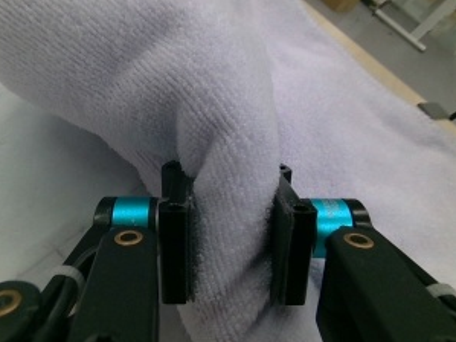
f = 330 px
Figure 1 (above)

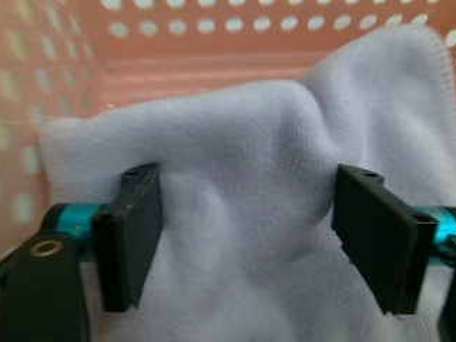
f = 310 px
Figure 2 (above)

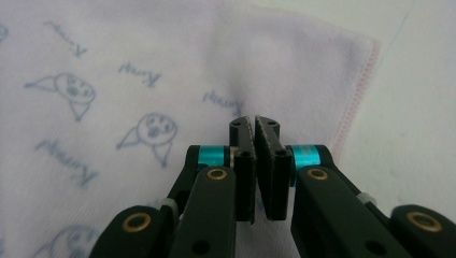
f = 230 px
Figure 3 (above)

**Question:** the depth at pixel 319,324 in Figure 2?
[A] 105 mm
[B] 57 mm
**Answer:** [A]

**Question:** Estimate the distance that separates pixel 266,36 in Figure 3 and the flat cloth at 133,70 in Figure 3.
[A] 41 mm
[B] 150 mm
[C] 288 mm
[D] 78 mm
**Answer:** [D]

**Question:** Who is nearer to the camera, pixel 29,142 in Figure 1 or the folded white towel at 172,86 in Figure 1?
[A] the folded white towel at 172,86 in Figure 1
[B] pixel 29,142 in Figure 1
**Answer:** [A]

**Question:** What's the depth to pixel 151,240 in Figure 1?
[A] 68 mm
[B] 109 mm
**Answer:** [A]

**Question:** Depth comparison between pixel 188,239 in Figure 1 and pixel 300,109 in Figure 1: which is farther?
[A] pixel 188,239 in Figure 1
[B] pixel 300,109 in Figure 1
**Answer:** [B]

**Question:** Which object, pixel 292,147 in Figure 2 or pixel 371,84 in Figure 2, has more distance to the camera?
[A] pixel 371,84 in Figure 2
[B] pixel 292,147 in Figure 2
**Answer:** [A]

